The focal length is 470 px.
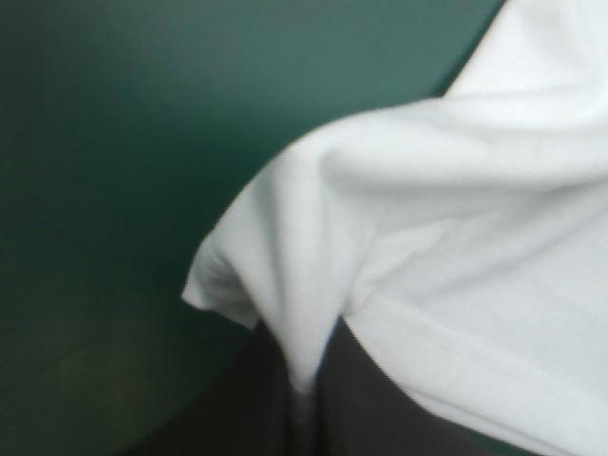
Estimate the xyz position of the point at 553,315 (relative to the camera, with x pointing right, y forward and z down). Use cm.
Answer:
(8.5, 16.0, 3.8)

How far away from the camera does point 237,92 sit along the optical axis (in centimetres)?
14.2

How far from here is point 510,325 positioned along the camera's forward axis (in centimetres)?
15.9

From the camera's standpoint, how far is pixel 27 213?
0.458 feet

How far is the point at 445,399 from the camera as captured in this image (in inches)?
6.10

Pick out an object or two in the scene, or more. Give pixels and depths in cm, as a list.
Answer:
- T-shirt (408, 237): 15.2 cm

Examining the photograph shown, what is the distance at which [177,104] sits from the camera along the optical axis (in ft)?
0.46

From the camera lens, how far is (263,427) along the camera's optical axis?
0.07 m

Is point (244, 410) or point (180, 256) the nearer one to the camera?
point (244, 410)

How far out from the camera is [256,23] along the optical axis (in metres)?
0.14

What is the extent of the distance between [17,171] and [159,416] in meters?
0.09

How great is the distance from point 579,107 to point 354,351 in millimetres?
116

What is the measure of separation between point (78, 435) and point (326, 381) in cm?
11.4

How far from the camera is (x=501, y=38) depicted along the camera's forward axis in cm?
14.8

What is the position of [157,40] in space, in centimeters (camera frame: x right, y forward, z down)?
(-4.1, 13.6, -4.7)

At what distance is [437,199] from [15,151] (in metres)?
0.13
